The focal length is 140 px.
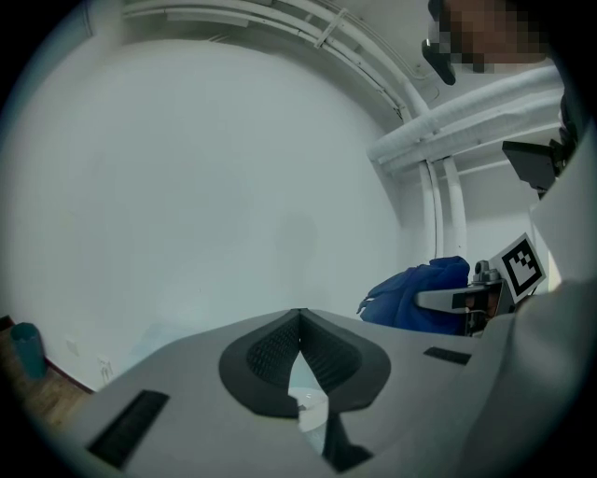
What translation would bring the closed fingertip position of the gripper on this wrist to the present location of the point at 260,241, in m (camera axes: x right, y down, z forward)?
(-0.164, -0.047, 0.446)

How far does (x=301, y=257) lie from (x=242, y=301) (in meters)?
0.314

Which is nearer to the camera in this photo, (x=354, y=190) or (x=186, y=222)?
(x=186, y=222)

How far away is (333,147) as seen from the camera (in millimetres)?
770

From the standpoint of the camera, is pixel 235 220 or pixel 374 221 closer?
pixel 235 220

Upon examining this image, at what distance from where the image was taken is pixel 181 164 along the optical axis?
0.419m

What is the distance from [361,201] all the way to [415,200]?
66.2 centimetres

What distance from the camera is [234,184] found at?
517mm

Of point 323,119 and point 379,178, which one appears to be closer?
point 323,119

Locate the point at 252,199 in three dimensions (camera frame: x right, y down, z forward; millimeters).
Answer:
(-192, -166, 547)

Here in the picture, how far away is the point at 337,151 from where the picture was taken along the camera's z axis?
2.568 ft

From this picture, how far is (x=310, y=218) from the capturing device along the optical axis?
2.181 ft

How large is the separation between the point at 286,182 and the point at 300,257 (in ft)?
1.146

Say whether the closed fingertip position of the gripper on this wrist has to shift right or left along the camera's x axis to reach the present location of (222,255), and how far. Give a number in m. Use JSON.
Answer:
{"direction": "left", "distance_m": 0.296}

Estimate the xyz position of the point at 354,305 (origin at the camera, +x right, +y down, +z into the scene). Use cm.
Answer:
(33.2, 40.1, 77.9)

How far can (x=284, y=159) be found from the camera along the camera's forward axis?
0.618 meters

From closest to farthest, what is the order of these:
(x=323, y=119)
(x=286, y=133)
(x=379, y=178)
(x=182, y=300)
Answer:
(x=182, y=300) < (x=286, y=133) < (x=323, y=119) < (x=379, y=178)

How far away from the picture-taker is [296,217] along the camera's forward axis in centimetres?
63.1

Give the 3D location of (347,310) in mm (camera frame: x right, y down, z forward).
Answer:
(282, 415, 752)

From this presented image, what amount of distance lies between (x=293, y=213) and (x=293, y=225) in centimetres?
5.6

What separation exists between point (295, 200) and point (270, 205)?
0.124 metres

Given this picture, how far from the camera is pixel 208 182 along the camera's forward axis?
1.544ft

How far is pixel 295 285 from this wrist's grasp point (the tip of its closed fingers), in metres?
0.524

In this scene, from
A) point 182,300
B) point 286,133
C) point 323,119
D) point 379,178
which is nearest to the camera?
point 182,300

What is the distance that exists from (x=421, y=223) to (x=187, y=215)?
5.041 ft

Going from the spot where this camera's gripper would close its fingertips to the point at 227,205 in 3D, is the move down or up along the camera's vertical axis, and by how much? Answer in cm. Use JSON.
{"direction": "up", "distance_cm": 18.5}

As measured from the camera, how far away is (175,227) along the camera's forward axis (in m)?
0.414
